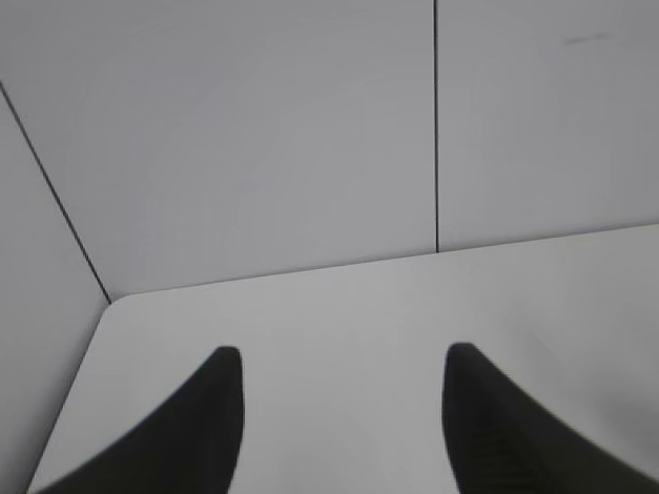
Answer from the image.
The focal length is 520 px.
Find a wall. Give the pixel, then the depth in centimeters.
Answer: <258, 132>, 52 cm
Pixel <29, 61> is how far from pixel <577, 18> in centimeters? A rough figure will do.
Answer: 50 cm
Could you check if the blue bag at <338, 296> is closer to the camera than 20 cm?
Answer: not visible
